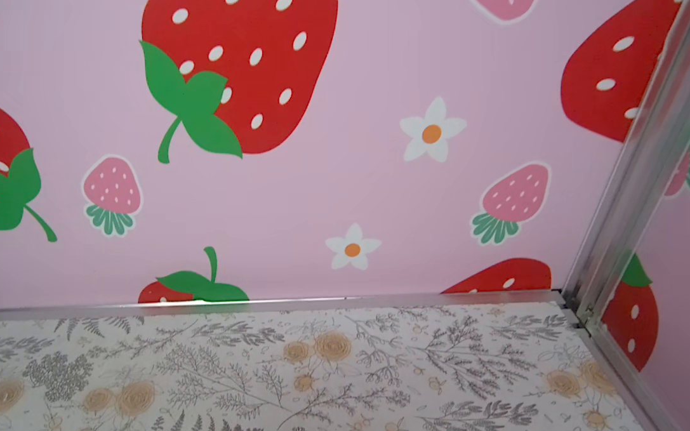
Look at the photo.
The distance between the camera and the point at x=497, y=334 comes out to 19.5 inches.
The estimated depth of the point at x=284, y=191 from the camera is 18.7 inches.
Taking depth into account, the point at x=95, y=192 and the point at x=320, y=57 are 11.0 inches apart.
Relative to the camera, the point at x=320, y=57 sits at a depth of 16.3 inches.
